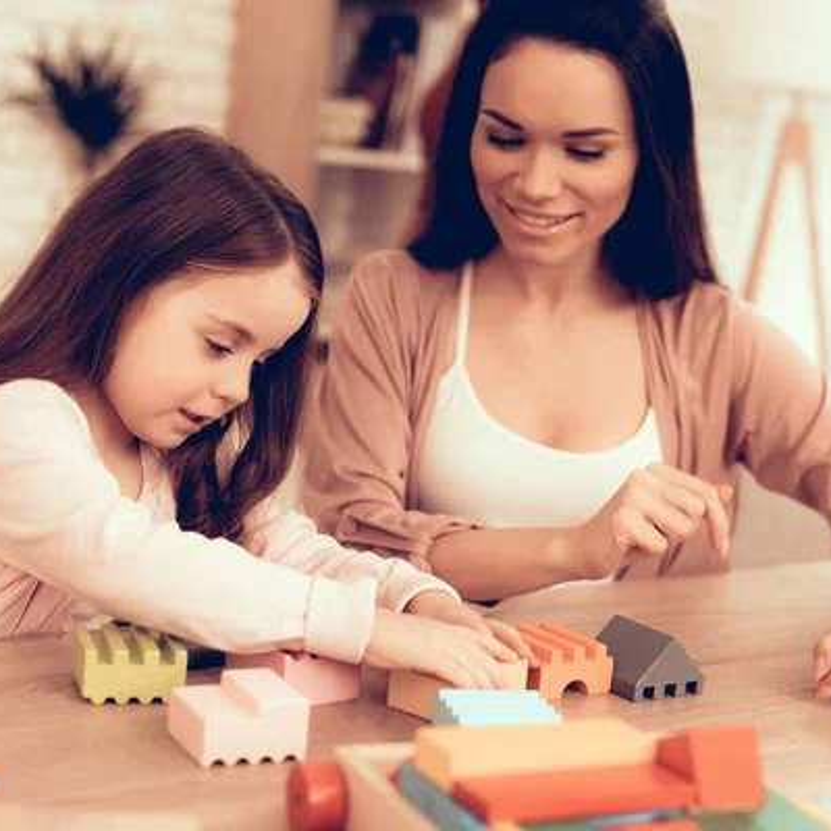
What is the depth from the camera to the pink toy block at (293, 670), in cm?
111.1
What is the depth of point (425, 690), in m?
1.11
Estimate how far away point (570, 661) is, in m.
1.19
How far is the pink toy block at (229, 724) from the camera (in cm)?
97.3
